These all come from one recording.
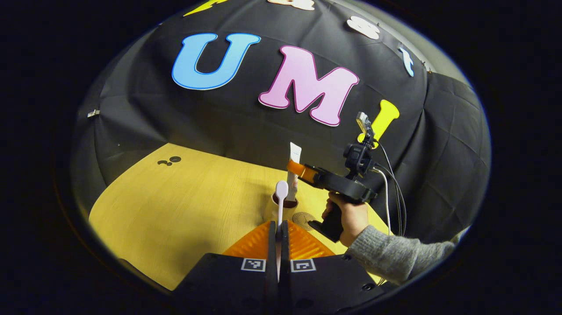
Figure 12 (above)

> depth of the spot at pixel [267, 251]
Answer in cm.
8.2 cm
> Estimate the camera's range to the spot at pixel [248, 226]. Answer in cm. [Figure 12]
33.3 cm
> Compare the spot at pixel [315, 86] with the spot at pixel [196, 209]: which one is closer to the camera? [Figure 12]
the spot at pixel [196, 209]
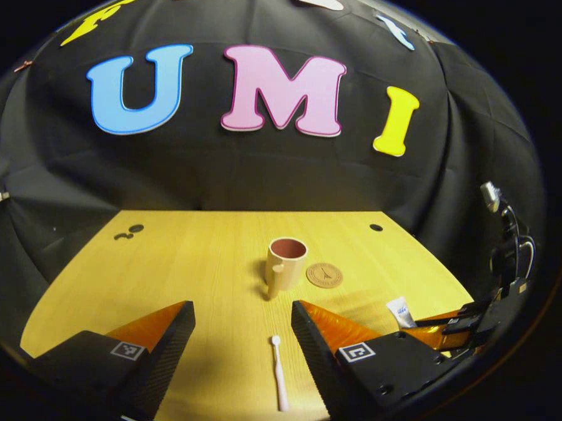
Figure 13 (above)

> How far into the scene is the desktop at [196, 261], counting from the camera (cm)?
41.4 cm
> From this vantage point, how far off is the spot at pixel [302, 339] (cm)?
11.0 cm
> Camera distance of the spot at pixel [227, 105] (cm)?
44.8 cm
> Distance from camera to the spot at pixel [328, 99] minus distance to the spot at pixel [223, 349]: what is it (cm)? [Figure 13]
26.4 cm
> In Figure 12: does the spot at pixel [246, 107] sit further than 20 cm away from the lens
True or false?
true
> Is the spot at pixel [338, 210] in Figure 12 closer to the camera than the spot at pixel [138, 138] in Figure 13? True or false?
true
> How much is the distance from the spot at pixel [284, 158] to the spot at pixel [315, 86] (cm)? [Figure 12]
37.8 cm
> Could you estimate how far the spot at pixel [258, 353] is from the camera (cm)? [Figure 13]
23.0 cm
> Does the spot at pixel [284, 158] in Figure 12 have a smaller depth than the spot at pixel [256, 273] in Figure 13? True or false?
false
